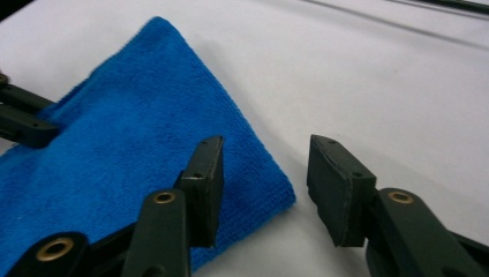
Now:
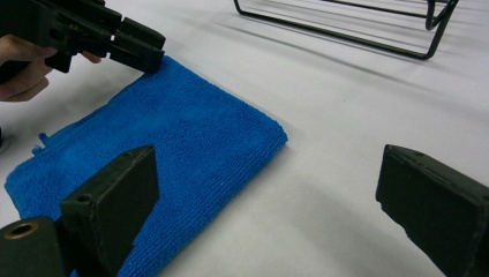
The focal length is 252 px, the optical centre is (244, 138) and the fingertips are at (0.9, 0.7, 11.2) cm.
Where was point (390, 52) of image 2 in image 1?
[455, 8]
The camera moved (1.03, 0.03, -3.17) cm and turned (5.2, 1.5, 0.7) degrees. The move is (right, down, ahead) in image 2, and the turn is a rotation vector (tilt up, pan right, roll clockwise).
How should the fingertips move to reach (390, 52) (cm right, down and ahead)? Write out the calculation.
Same point in image 1: (455, 8)
Lens distortion: small
With the camera's turn undone = (455, 8) rotated by (-5.2, -1.5, -0.7) degrees = (434, 36)
Shift in x = 434 − 390 = 44 px
Pixels from centre = 434 − 244 = 190 px
Depth = (focal length × move right − pixels from centre × move ahead) ÷ shift = (252 × 1.03 − 190 × (-3.17)) ÷ 44 = (259.56 − (-602.3)) ÷ 44 = 861.86 ÷ 44 = 19.6 cm
Right of the camera = (x − centre x) × depth ÷ focal length = (390 − 244) × 19.6 ÷ 252 = 11.4 cm
Down from the camera = (y − centre y) × depth ÷ focal length = (52 − 138) × 19.6 ÷ 252 = -6.7 cm
From the fingertips = (right, down, depth) − fingertips = (11.4, -6.7, 19.6) − (0.9, 0.7, 11.2) = (10.5, -7.4, 8.4) cm
Is that point where the fingertips would close? no
